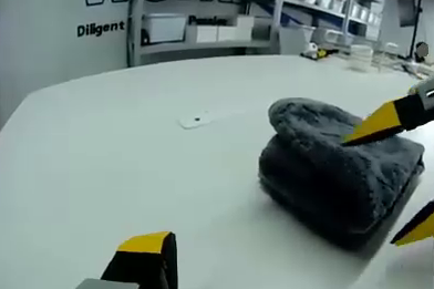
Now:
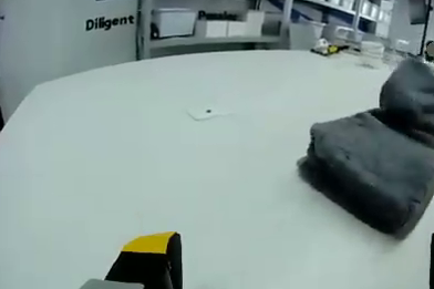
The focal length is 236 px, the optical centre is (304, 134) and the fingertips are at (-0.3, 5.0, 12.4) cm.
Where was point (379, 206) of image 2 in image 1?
[357, 210]
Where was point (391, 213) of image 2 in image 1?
[369, 216]
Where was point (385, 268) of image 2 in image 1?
[372, 273]
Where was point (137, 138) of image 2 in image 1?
[129, 147]
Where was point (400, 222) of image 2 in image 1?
[377, 224]
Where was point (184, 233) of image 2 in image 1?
[176, 238]
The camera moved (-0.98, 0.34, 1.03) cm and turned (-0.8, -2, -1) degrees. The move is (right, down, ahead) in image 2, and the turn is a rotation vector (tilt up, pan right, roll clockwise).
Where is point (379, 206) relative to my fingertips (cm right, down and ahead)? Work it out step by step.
In image 1: (357, 210)
Lens distortion: too large to triangulate
Estimated depth ~ 20.0 cm
Right of the camera ~ 6.8 cm
Down from the camera ~ 6.6 cm
From the fingertips = (right, down, depth) - fingertips = (6.8, 6.6, 20.0) - (-0.3, 5.0, 12.4) = (7.1, 1.6, 7.6) cm
Between the fingers? no
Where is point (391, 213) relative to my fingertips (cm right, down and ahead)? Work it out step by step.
In image 1: (369, 216)
Lens distortion: too large to triangulate
Estimated depth ~ 19.0 cm
Right of the camera ~ 7.6 cm
Down from the camera ~ 7.0 cm
From the fingertips = (right, down, depth) - fingertips = (7.6, 7.0, 19.0) - (-0.3, 5.0, 12.4) = (7.9, 2.0, 6.6) cm
Between the fingers? no
